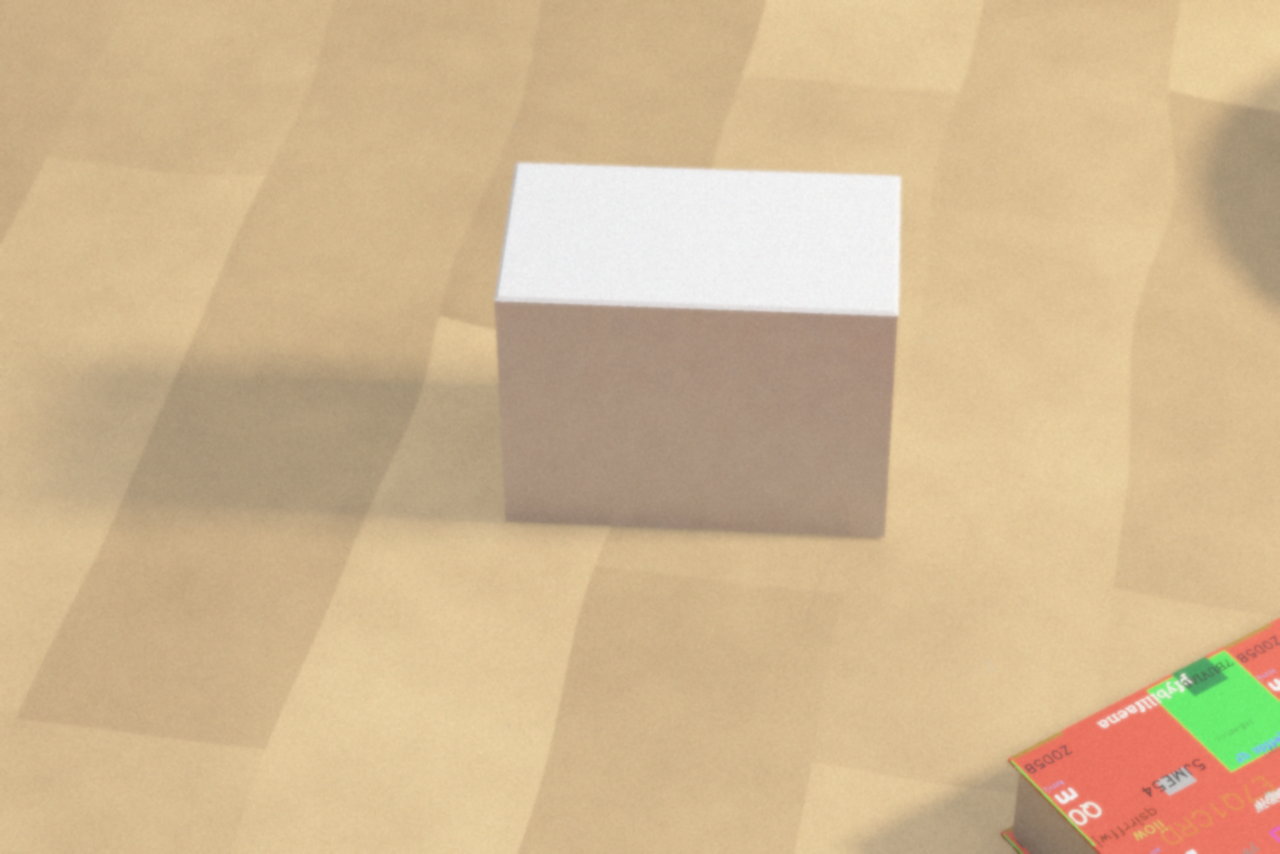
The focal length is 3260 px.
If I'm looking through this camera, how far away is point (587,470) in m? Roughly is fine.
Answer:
0.73 m
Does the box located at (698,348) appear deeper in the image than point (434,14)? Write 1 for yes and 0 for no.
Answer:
0
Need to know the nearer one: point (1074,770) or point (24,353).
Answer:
Point (1074,770)
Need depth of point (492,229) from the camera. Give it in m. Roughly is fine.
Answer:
0.82 m
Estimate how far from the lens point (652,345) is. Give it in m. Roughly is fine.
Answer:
0.70 m
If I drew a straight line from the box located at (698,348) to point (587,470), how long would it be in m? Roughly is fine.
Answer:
0.04 m
